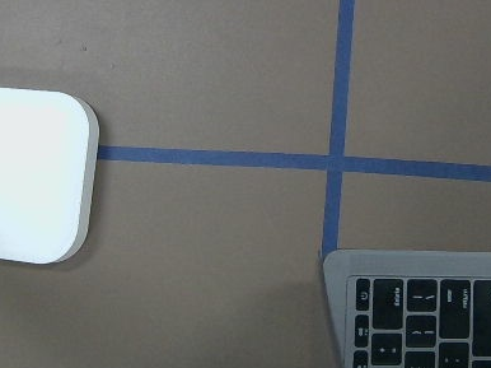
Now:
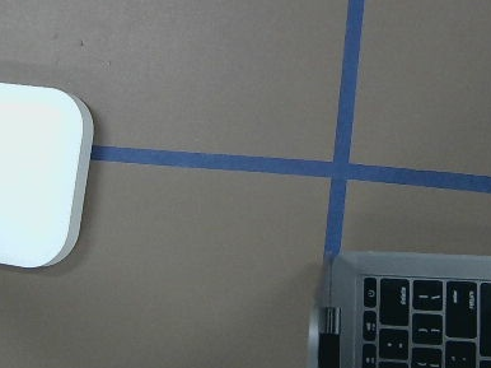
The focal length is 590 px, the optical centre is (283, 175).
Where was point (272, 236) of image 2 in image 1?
[273, 227]
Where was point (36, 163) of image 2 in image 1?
[44, 164]
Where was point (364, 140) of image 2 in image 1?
[357, 134]
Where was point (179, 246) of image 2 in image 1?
[184, 240]
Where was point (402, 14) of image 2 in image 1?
[391, 13]
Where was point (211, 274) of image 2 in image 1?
[215, 265]
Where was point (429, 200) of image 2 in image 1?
[420, 189]
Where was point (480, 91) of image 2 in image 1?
[466, 84]
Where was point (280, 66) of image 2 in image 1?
[276, 66]
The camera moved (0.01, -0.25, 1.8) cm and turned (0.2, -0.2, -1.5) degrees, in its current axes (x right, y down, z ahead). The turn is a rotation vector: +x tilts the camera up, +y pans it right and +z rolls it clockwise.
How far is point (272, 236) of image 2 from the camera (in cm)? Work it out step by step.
Match in image 1: (273, 227)
Lens distortion: small
With the camera's turn undone = (273, 227) rotated by (-0.2, 0.2, 1.5) degrees = (274, 229)
Parallax in y = 229 - 236 = -7 px, too small to triangulate
Depth ≈ 37.4 cm
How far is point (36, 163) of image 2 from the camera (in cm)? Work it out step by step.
Match in image 1: (44, 164)
Lens distortion: small
With the camera's turn undone = (44, 164) rotated by (-0.2, 0.2, 1.5) degrees = (47, 160)
Parallax in x = 47 - 36 = 11 px
Pixels from centre = 47 - 283 = -236 px
Depth = (focal length * move right - pixels from centre * move ahead) / parallax = (590 * 0.01 - (-236) * 1.8) / 11 = (5.9 - (-424.8)) / 11 = 430.7 / 11 = 39.2 cm
